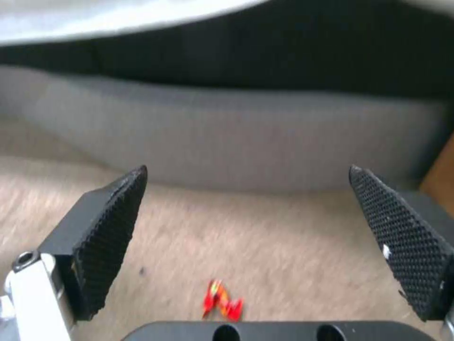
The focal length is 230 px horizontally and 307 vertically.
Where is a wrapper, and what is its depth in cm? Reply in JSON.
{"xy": [221, 302], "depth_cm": 42.6}
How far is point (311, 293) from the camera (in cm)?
43.5
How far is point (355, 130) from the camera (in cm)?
41.6
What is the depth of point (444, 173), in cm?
45.2
